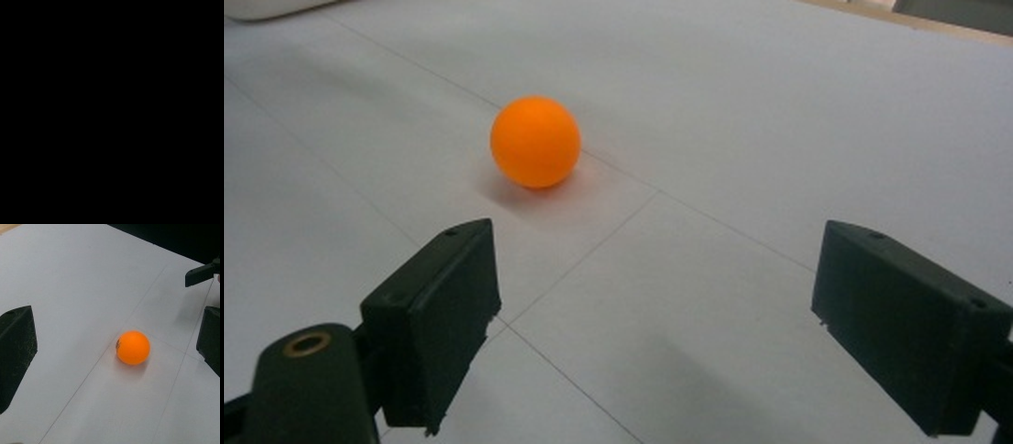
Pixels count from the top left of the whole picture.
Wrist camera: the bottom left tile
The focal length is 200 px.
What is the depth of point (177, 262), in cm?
41.6
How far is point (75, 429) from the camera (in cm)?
19.3
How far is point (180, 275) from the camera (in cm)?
38.6
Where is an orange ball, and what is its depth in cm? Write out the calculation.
Pixel: (133, 347)
Edge pixels: (132, 330), (132, 365)
Apparent size = 365 - 330 = 35 px
Physical size ≈ 4.0 cm
Depth = focal length * physical size / apparent size = 200 * 4.0 / 35 = 22.9 cm
